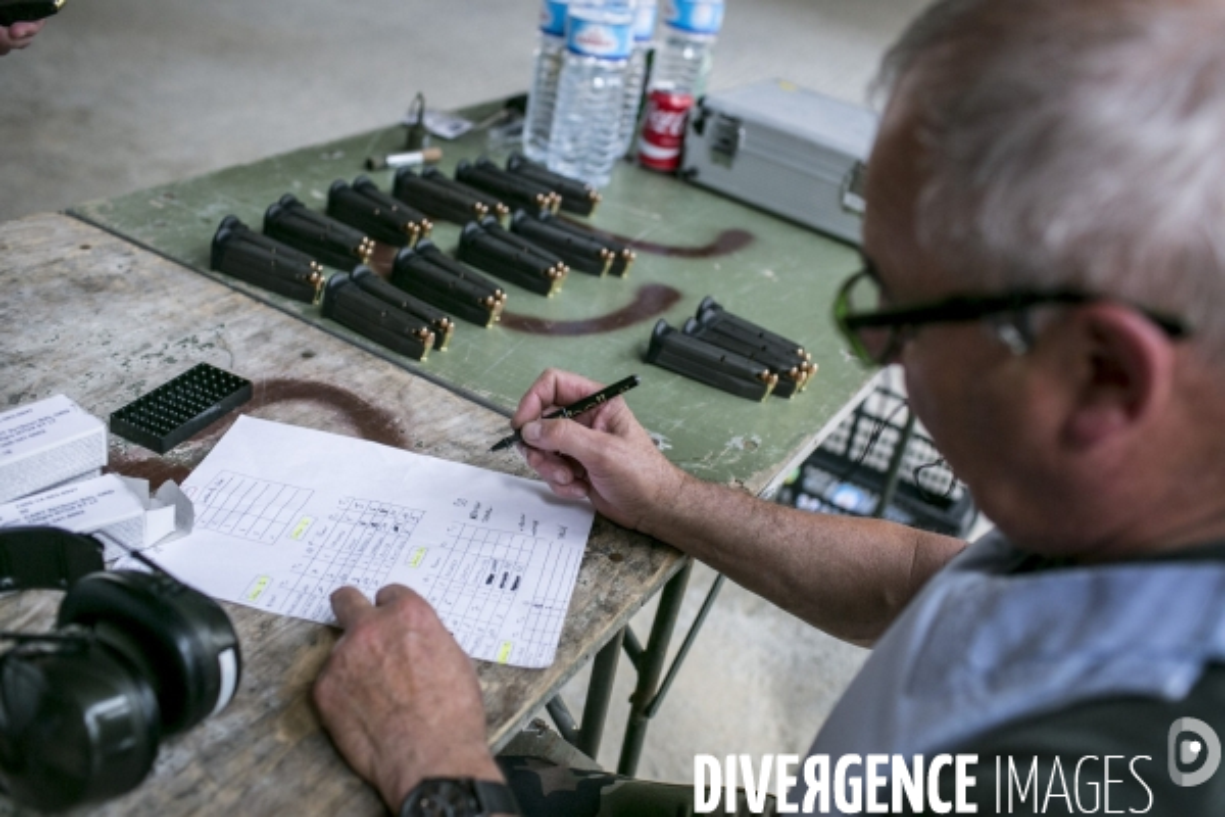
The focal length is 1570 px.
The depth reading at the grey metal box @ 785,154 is 1.83 metres.
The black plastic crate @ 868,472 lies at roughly 2.08 metres from the camera.
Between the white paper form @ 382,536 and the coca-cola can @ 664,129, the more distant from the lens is the coca-cola can.
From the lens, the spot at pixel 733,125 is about 1.84 metres away.
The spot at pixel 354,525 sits 1.20 metres from the camera.
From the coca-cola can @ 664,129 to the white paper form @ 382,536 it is 0.85 metres.
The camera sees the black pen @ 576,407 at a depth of 1.29 metres.
